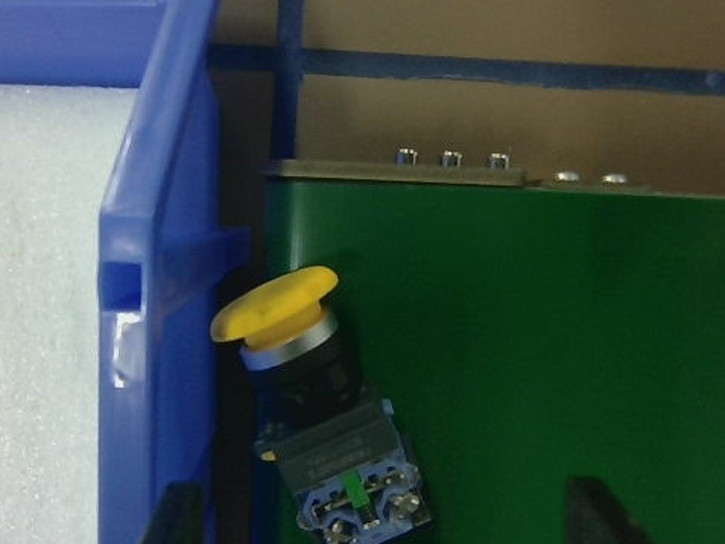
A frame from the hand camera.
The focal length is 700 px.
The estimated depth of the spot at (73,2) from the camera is 8.4 in.
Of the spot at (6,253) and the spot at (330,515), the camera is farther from the spot at (6,253).
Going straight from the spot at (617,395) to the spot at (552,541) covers 2.0 in.
